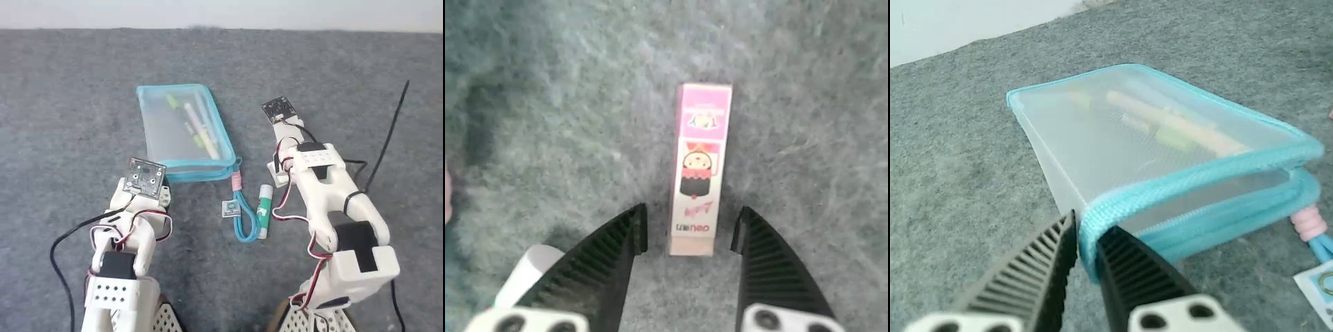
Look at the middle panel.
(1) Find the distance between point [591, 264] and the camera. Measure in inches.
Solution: 3.8 in
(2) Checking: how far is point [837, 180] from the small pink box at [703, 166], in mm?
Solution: 58 mm
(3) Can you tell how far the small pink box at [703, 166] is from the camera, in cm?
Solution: 11.4 cm
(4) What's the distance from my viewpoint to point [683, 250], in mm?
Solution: 120 mm
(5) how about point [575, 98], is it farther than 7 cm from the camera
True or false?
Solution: true
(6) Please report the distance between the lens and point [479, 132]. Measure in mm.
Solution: 118 mm
